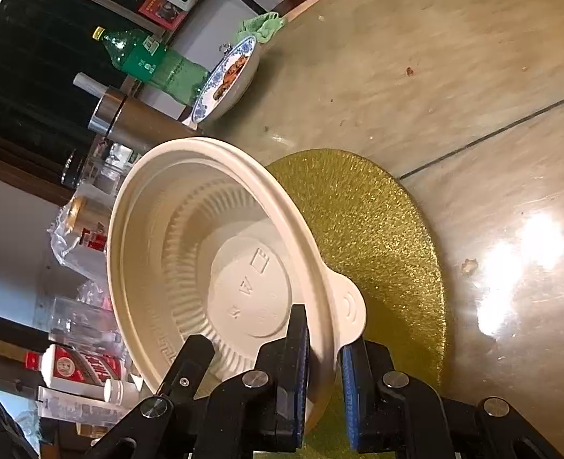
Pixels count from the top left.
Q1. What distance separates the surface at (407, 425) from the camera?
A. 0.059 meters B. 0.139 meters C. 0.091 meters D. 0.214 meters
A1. A

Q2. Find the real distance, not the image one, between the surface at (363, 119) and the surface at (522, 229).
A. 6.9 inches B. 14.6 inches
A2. A

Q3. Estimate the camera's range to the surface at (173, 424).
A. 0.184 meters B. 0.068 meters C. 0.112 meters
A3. B

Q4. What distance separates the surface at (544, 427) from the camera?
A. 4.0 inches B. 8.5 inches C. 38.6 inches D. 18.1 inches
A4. A

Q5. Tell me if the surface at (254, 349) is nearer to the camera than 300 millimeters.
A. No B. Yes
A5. B

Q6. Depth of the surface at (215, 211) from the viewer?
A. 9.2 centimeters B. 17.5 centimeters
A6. B

